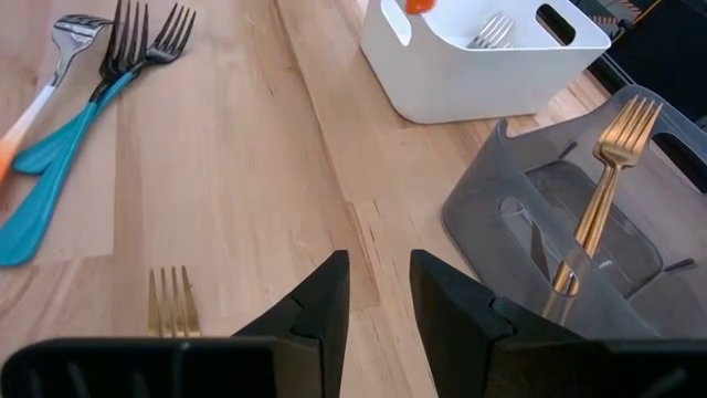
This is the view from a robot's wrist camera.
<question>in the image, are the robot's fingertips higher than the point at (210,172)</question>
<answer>no</answer>
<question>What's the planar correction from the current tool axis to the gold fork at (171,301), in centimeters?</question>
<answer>left by 10.4 cm; down by 5.9 cm</answer>
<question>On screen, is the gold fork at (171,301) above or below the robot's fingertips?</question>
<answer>below</answer>
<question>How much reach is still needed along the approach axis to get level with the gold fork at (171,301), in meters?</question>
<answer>approximately 0.059 m</answer>
